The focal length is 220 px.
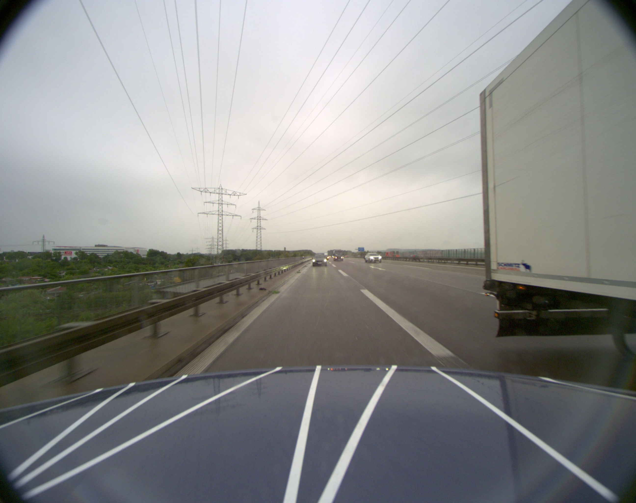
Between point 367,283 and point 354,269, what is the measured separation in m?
11.0

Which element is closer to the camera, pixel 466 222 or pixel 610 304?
pixel 610 304

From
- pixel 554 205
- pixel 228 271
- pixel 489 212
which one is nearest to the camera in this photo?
pixel 554 205

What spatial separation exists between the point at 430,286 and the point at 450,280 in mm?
820

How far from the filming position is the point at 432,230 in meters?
4.96

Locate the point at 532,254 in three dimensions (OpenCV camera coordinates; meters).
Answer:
(2.51, 0.01, 2.63)

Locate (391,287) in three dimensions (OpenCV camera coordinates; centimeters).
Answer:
(358, 164, 1098)

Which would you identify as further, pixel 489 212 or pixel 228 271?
pixel 228 271

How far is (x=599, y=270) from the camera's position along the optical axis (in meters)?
2.02

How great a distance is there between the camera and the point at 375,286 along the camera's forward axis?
1138cm

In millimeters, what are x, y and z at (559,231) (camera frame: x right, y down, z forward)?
(2508, -234, 2332)

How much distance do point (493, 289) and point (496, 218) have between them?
1004 mm

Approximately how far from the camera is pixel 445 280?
4484 mm

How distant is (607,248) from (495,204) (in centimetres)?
134

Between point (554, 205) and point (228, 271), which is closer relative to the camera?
point (554, 205)

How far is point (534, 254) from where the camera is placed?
260 centimetres

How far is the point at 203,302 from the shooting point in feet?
16.4

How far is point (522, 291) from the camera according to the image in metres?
2.77

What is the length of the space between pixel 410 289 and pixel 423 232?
18.5 feet

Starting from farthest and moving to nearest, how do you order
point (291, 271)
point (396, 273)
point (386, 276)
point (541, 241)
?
1. point (291, 271)
2. point (396, 273)
3. point (386, 276)
4. point (541, 241)

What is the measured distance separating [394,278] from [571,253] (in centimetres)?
1249

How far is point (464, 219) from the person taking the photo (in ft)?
12.6

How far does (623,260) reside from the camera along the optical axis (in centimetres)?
186
